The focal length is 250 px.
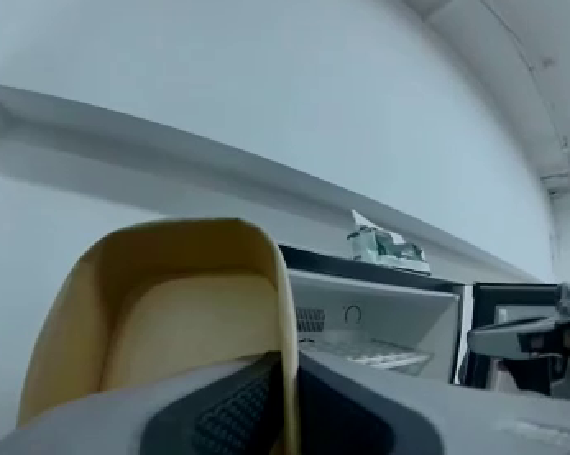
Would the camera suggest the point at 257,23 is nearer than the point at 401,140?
Yes

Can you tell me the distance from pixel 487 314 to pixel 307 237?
51.5 centimetres

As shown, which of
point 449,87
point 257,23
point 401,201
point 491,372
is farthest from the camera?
point 449,87

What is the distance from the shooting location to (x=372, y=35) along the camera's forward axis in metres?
0.917

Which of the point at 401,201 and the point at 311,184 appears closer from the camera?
the point at 311,184

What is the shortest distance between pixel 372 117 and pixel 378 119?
3.5 cm

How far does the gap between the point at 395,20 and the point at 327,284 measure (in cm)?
159.4

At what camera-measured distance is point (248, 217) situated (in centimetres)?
67.7

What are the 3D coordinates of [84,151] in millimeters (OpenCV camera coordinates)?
(-500, -189, 509)

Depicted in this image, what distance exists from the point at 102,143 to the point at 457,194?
4.440ft

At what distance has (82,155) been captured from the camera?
19.97 inches

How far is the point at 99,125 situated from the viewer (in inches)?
18.50

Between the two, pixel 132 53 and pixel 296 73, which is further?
pixel 296 73

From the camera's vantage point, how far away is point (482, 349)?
0.217m

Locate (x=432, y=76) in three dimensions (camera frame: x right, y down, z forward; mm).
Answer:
(830, -859, 1149)

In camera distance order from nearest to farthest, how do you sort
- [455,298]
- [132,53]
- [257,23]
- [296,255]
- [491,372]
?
[296,255] → [491,372] → [455,298] → [132,53] → [257,23]

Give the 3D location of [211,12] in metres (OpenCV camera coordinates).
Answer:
(-0.208, -0.601, 0.551)

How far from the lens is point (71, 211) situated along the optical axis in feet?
1.578

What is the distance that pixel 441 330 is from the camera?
39.0cm

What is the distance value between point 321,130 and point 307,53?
288mm

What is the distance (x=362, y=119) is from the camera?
2.465 feet

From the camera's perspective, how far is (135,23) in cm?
45.2

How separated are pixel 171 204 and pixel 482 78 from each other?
2.721 meters
